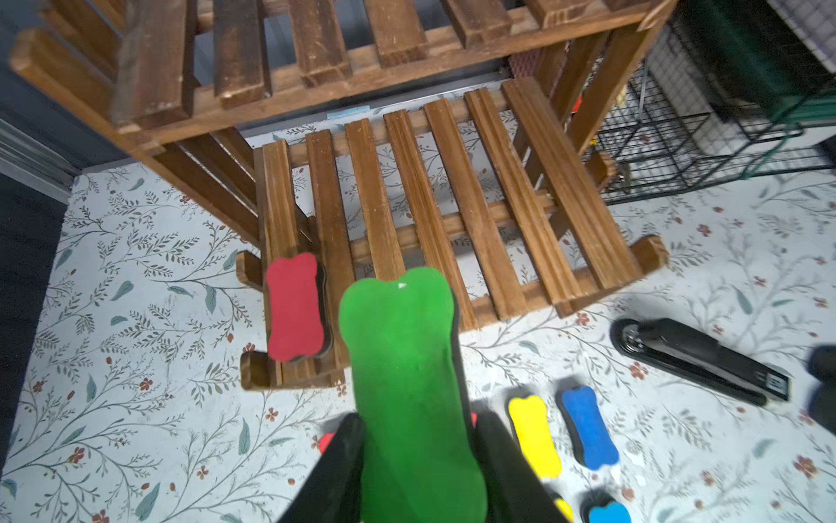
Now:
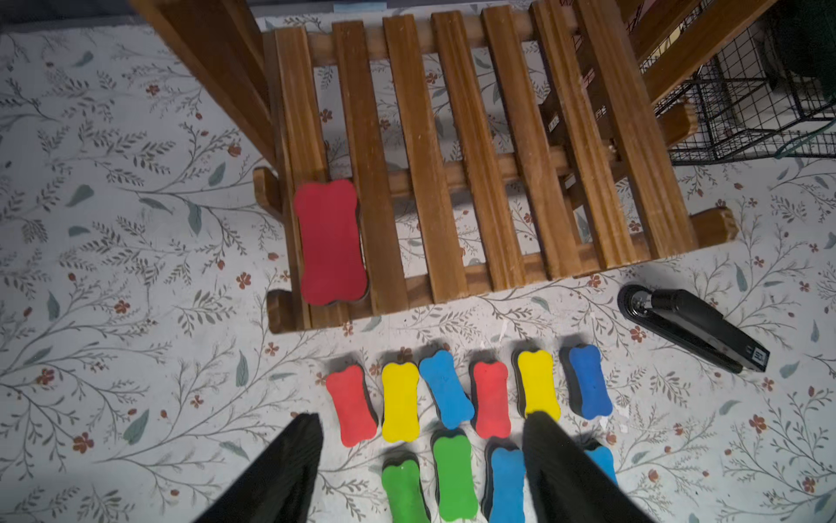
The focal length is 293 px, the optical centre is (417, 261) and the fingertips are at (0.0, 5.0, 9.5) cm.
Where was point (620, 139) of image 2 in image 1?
[553, 188]
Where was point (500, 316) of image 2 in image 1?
[488, 363]
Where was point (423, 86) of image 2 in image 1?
[377, 170]
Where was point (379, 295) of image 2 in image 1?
[340, 348]
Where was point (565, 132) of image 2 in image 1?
[503, 188]
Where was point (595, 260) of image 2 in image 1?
[542, 297]
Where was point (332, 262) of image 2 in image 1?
[296, 322]
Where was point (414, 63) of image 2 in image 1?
[369, 154]
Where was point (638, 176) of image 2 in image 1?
[573, 216]
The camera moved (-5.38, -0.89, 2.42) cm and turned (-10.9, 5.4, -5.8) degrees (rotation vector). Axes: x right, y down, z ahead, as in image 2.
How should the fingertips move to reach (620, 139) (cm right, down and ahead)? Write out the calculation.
Match in image 1: (553, 188)
Lens distortion: small
Without the rotation = (553, 188) rotated by (10.9, -5.4, 5.8) degrees = (538, 143)
Parallax in x = 538 - 620 = -82 px
Pixels from centre = 538 - 417 = 121 px
Depth = (focal length × move right - pixels from centre × move ahead) / parallax = (293 × (-5.38) - 121 × 2.42) / (-82) = (-1576.34 - 292.82) / (-82) = -1869.16 / (-82) = 22.8 cm
Right of the camera ≈ 15.8 cm
Down from the camera ≈ -8.9 cm
From the fingertips = (right, down, depth) - fingertips = (15.8, -8.9, 22.8) - (0.0, 5.0, 9.5) = (15.8, -13.9, 13.3) cm
Between the fingers? no
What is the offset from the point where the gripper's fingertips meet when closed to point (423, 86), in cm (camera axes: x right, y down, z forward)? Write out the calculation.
Match in image 1: (377, 170)
Lens distortion: small
Without the rotation = (377, 170) rotated by (10.9, -5.4, 5.8) degrees = (357, 96)
Parallax in x = 357 - 423 = -66 px
Pixels from centre = 357 - 417 = -60 px
Depth = (focal length × move right - pixels from centre × move ahead) / parallax = (293 × (-5.38) - (-60) × 2.42) / (-66) = (-1576.34 - (-145.2)) / (-66) = -1431.14 / (-66) = 21.7 cm
Right of the camera ≈ 0.5 cm
Down from the camera ≈ -12.1 cm
From the fingertips = (right, down, depth) - fingertips = (0.5, -12.1, 21.7) - (0.0, 5.0, 9.5) = (0.5, -17.1, 12.2) cm
Between the fingers? no
